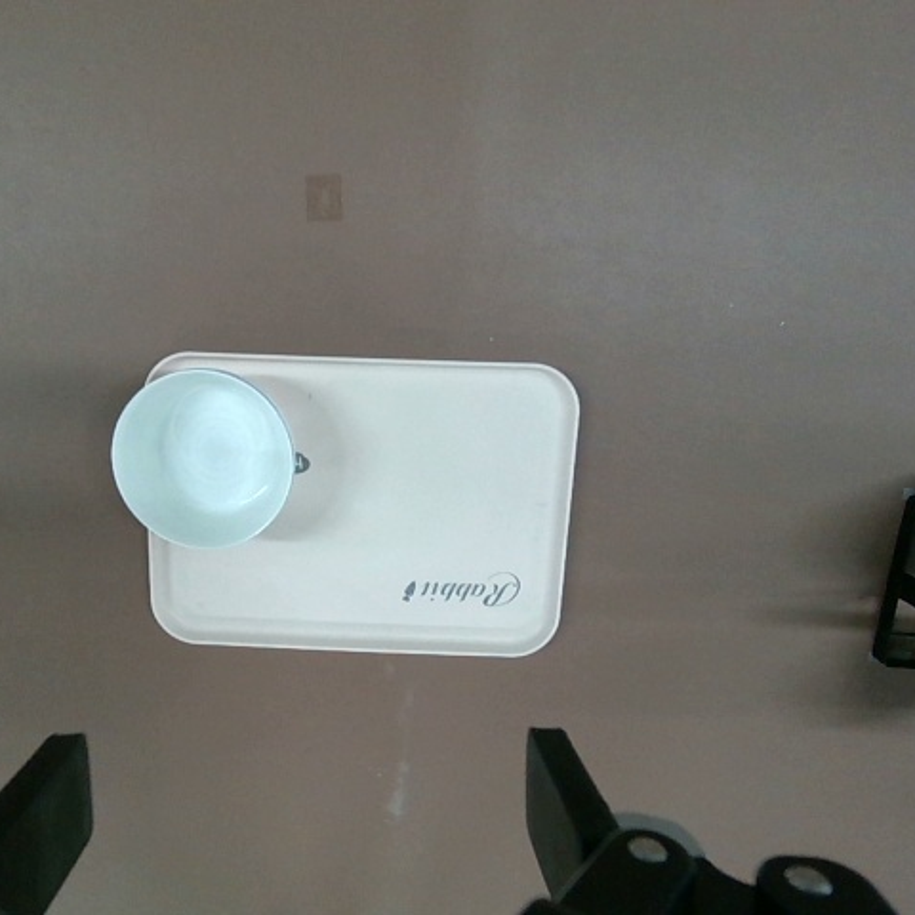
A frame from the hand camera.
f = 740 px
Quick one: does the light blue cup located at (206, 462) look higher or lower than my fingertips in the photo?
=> Higher.
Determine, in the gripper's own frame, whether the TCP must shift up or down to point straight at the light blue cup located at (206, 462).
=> Up.
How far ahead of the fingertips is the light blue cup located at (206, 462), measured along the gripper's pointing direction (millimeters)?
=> Approximately 363 mm.
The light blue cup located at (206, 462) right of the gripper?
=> No.
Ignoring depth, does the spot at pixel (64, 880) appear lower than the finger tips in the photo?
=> Yes.
